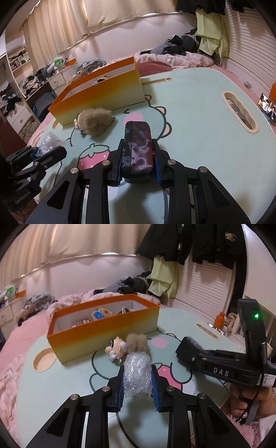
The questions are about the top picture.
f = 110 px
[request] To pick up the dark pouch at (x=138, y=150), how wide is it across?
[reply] roughly 2.5cm
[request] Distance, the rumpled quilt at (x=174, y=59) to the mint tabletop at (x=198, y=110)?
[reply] roughly 49.3cm
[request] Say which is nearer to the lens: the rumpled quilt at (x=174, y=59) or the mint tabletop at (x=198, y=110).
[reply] the mint tabletop
